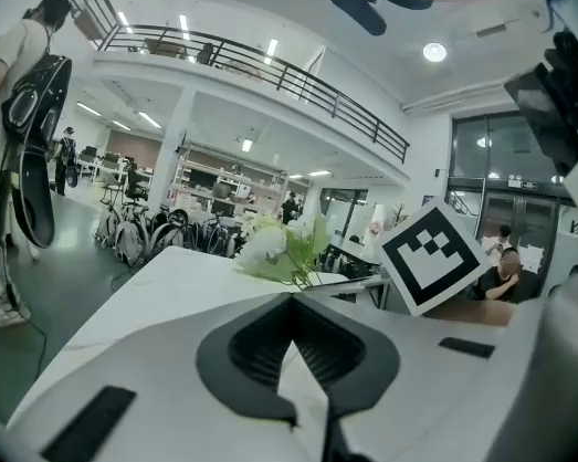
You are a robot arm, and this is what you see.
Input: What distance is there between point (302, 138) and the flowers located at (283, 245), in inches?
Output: Just about 140.2 in.
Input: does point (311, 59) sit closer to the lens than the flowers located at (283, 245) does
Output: no
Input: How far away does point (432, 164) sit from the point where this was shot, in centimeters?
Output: Looks like 309.2 cm.
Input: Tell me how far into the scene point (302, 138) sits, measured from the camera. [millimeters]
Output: Looks like 3174 mm.
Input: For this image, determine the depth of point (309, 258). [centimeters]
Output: Roughly 21.7 cm.
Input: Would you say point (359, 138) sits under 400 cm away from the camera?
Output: yes
